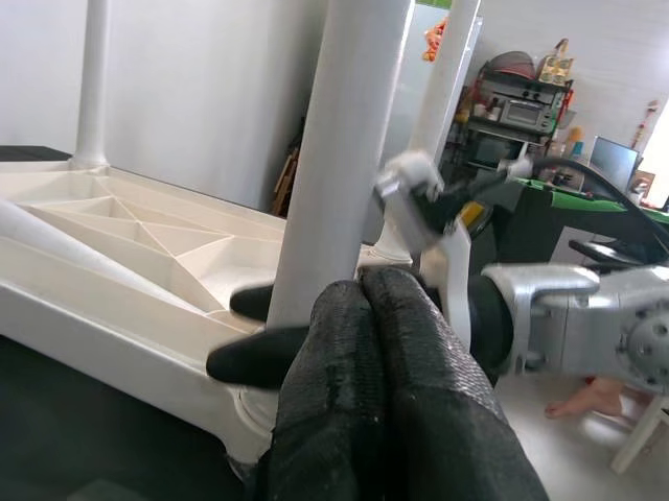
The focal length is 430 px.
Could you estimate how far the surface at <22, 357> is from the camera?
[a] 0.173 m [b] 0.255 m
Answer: b
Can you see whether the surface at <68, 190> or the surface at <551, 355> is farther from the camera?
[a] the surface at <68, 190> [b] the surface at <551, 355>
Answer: a
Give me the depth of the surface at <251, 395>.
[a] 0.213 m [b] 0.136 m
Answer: a
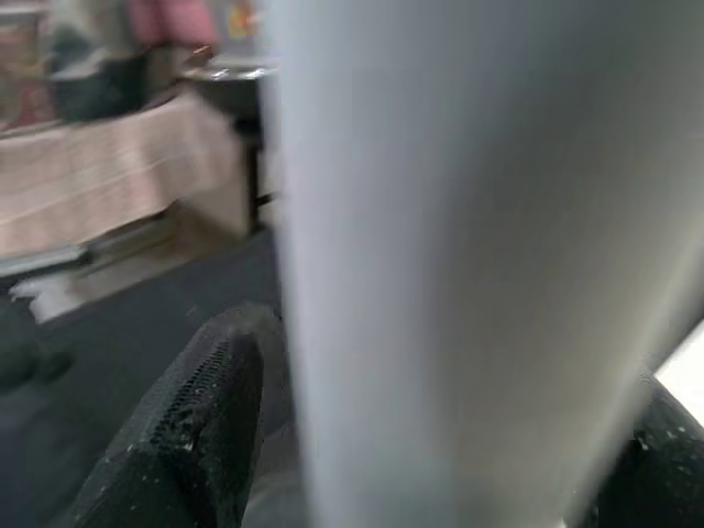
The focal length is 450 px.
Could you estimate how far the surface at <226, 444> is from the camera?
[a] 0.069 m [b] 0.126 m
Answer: a
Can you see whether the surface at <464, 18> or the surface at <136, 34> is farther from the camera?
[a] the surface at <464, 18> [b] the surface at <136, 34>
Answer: b
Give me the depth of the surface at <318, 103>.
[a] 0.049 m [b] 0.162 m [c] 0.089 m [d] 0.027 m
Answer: a
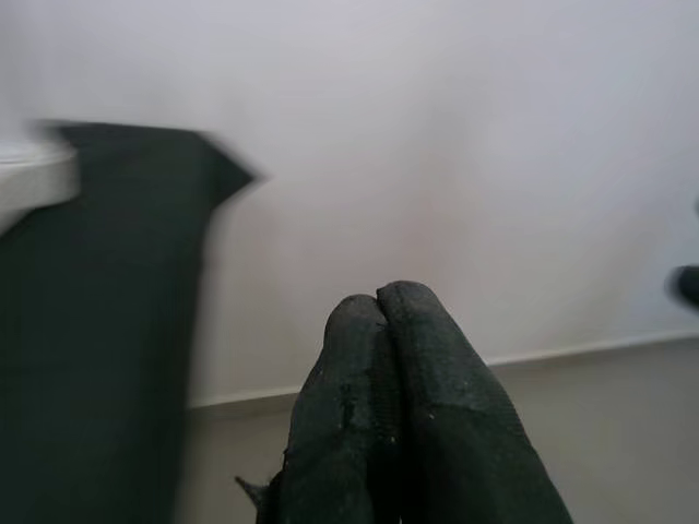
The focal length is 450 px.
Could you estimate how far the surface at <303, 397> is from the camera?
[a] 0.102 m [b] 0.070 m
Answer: b
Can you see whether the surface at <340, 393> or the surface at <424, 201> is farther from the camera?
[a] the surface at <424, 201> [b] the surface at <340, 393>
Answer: a
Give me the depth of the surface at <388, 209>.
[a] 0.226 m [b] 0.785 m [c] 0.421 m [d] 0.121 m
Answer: b
